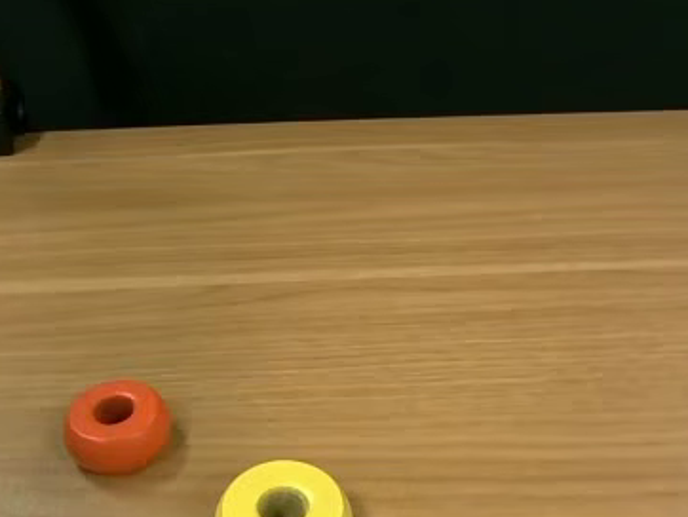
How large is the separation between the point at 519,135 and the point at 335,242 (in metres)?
0.21

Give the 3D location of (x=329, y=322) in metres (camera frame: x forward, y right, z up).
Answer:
(0.379, -0.008, -0.033)

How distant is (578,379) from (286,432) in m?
0.14

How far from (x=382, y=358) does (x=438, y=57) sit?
378 mm

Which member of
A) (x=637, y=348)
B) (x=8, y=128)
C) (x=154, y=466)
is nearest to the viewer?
(x=154, y=466)

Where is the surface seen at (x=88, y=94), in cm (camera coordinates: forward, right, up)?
(65.3, -22.7, 14.5)

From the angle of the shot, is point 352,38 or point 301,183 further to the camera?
point 352,38

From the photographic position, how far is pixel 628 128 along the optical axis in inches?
23.59

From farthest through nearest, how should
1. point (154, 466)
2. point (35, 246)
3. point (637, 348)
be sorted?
1. point (35, 246)
2. point (637, 348)
3. point (154, 466)

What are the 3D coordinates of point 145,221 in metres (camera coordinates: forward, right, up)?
(0.469, -0.127, 0.023)

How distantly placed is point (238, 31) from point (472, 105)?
21.4 centimetres

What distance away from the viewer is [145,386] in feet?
1.00

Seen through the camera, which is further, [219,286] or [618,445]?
[219,286]

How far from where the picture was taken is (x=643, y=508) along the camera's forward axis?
281mm

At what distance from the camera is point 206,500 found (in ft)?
0.92

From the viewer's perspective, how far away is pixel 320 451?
303 mm

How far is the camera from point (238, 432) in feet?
1.02

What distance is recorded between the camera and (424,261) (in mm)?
432

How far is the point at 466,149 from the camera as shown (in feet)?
1.85

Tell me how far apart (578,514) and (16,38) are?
582mm

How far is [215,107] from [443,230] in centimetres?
29.6

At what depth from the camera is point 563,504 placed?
0.28 m

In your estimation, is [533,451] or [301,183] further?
[301,183]
